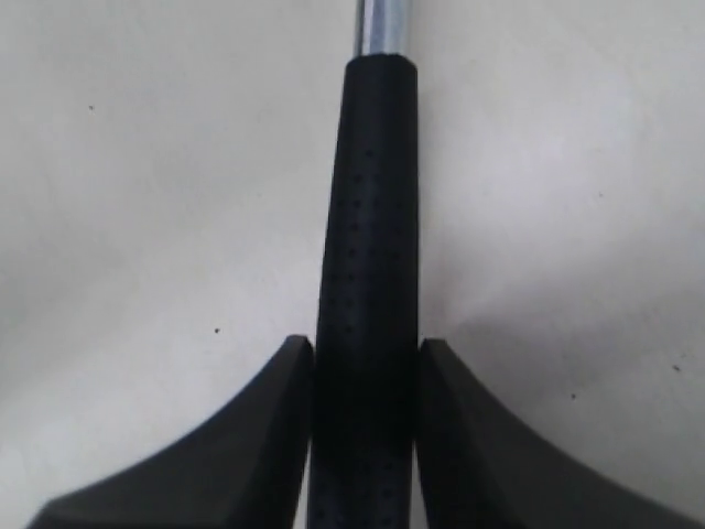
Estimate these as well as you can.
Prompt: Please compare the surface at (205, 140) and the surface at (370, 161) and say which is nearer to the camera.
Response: the surface at (370, 161)

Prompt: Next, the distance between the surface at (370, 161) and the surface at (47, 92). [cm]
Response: 12.5 cm

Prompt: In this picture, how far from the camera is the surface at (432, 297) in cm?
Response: 14.8 cm

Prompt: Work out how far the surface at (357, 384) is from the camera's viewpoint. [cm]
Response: 11.1 cm

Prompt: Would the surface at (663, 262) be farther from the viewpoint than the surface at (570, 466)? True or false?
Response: true

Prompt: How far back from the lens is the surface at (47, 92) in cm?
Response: 18.2 cm

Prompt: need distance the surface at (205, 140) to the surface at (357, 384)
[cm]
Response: 9.5 cm

